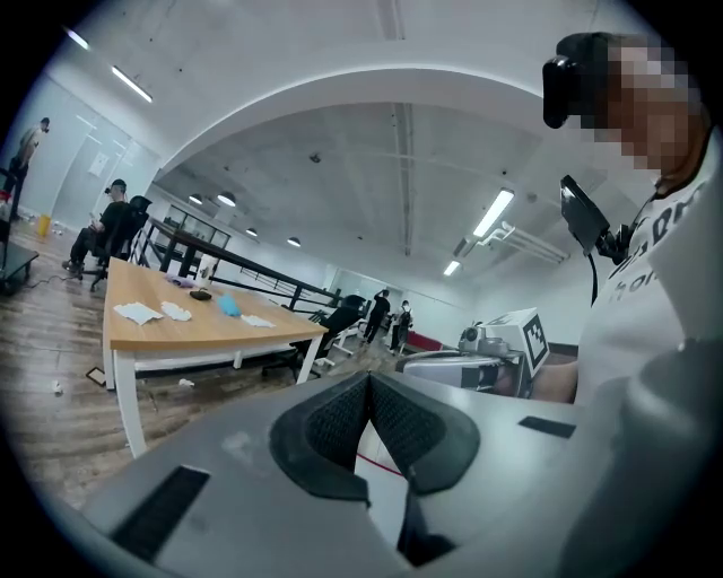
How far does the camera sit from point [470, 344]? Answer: It's 20.5 cm away.
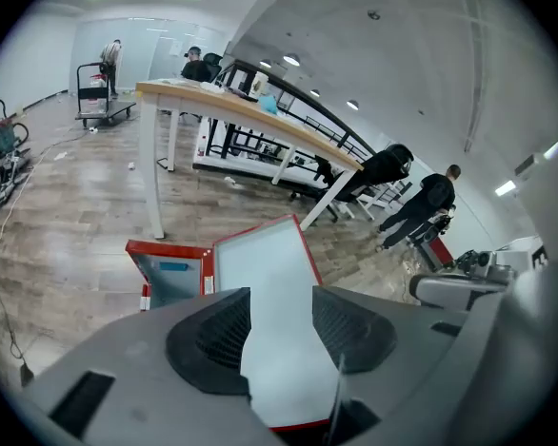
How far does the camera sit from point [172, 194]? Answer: It's 92.1 cm away.
